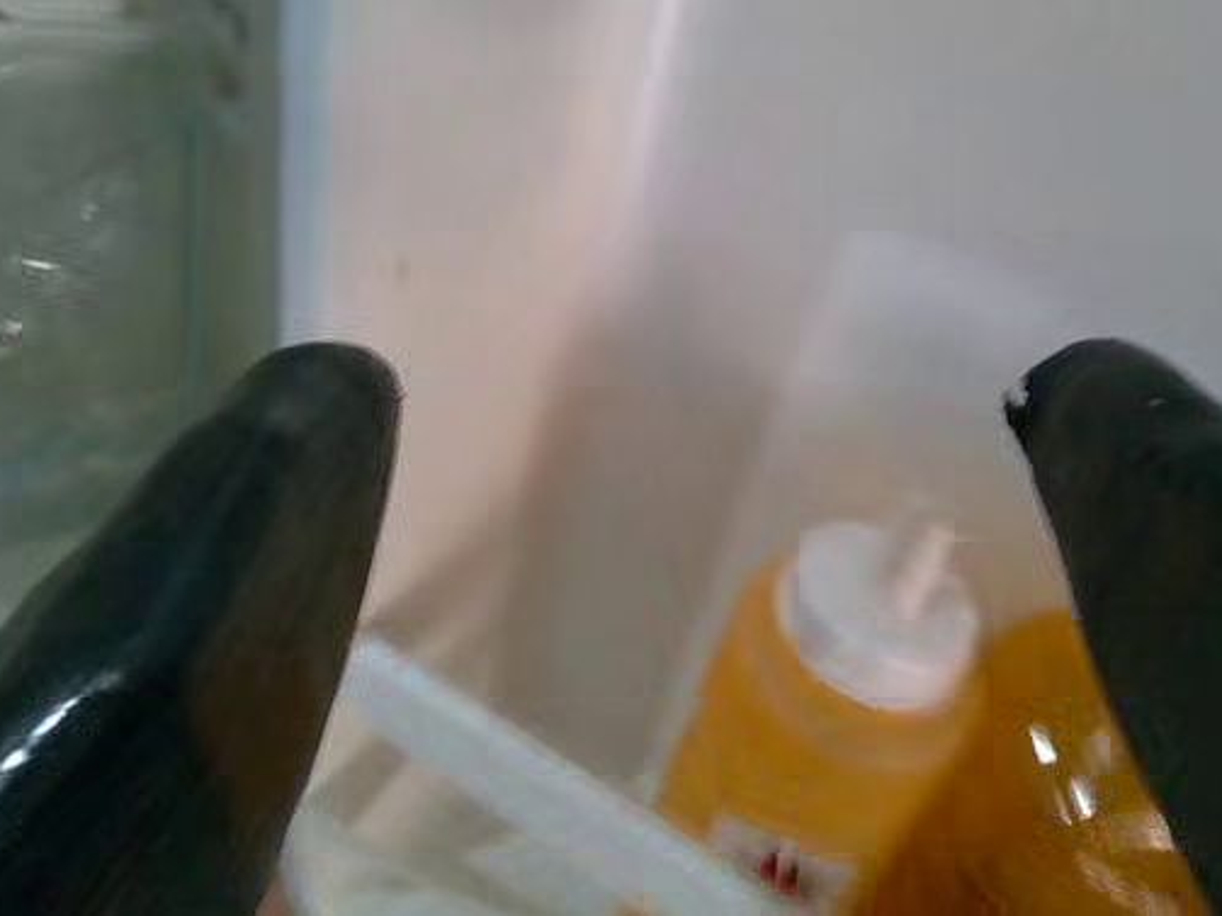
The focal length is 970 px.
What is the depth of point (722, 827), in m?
0.180
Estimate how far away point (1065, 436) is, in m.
0.088
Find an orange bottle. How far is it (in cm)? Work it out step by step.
Pixel: (827, 788)
Endpoints: (727, 625), (950, 764)
Span in pixels = √((950 - 727)² + (764 - 625)²) = 263 px
Real span ≈ 4.6 cm
Distance = focal length × real span / span in pixels = 970 × 4.6 / 263 = 17.0 cm
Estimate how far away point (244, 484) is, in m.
0.068
